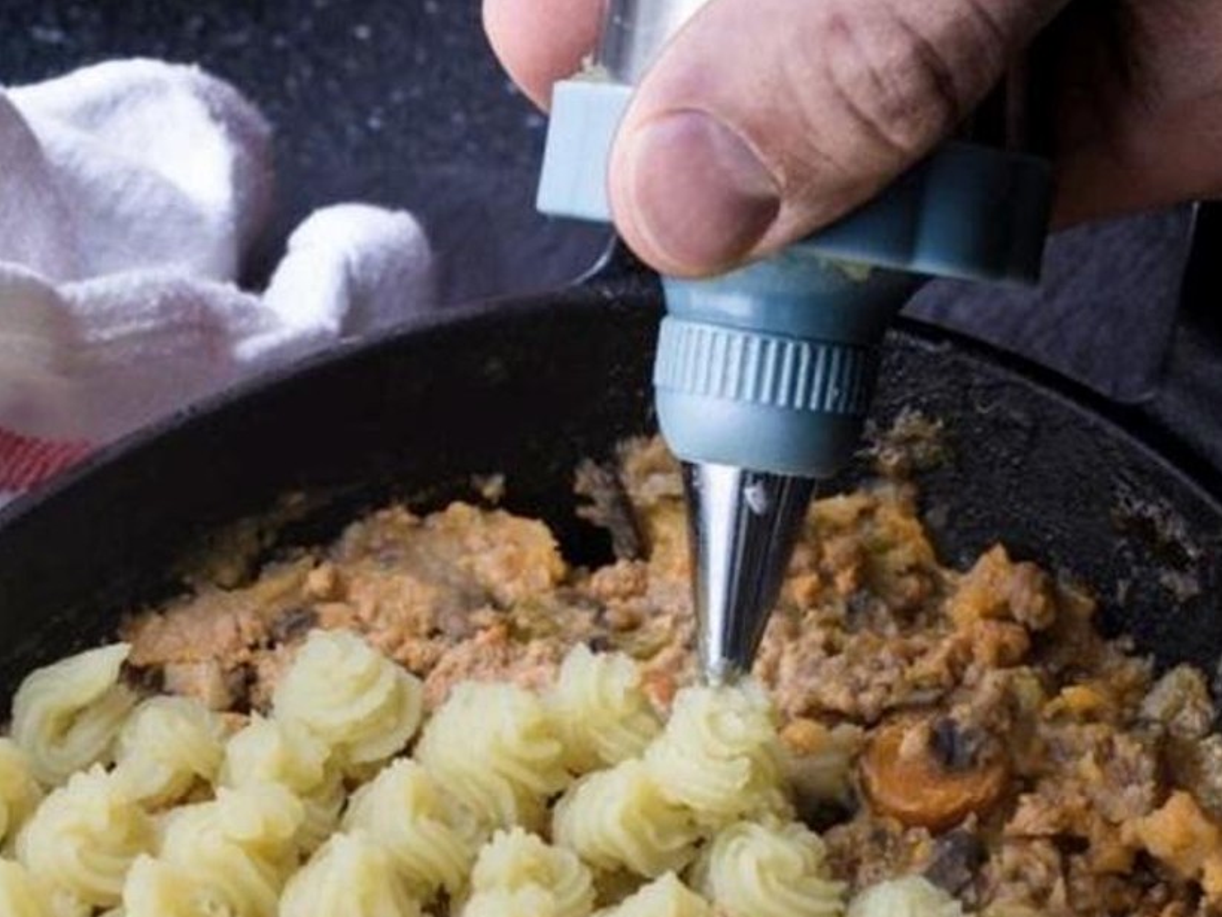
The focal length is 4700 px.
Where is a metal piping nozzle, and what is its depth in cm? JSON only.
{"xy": [739, 558], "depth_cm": 66.2}
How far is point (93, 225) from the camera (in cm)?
81.3
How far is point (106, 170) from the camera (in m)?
0.81
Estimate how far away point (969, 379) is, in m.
0.70
